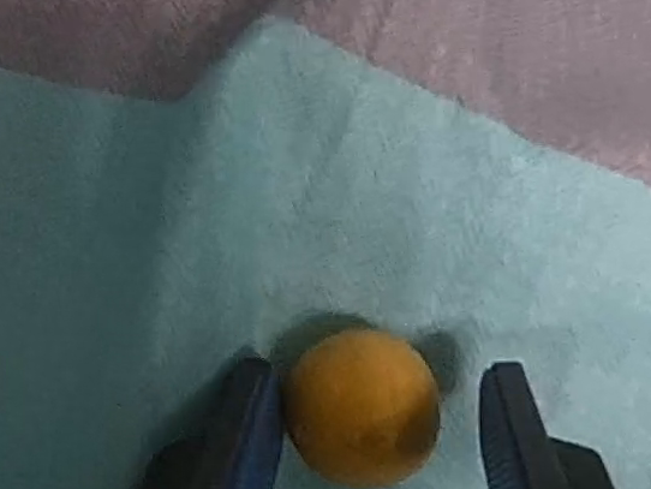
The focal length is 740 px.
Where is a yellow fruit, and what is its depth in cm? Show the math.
Location: (364, 406)
Edge pixels: (318, 337), (407, 479)
Size in the image = √((407 − 318)² + (479 − 337)²) = 168 px
Real size ≈ 2.7 cm
Depth = focal length × real size ÷ size in the image = 740 × 2.7 ÷ 168 = 11.9 cm
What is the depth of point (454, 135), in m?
0.125
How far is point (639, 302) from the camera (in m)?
0.136
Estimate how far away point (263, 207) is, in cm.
11.8
